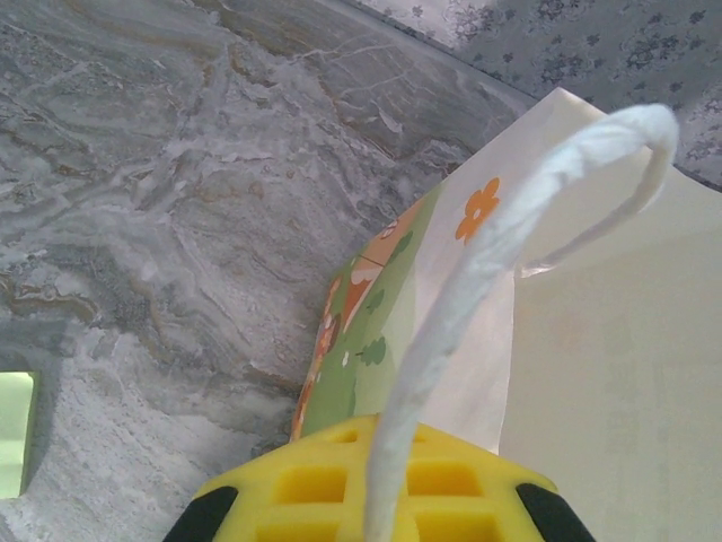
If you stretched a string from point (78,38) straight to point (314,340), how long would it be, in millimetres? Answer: approximately 316 millimetres
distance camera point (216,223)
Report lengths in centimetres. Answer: approximately 36.3 centimetres
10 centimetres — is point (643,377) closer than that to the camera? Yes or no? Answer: no
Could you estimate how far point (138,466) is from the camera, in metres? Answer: approximately 0.305 metres
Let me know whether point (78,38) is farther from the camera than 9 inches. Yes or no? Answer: yes
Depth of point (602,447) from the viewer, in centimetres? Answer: approximately 20.6 centimetres
